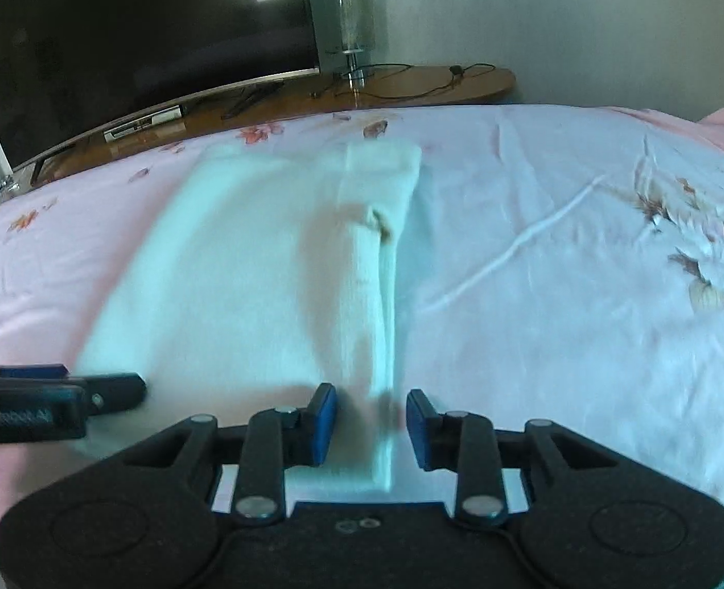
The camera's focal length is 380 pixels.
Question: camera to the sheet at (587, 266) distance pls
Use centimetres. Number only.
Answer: 21.4

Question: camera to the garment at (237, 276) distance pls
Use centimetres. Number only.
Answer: 19.0

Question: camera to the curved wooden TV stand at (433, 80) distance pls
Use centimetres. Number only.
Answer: 81.9

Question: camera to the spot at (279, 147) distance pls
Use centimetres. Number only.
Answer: 39.2

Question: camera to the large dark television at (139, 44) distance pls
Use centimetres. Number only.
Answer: 70.1

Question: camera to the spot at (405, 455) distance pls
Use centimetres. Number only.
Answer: 13.1

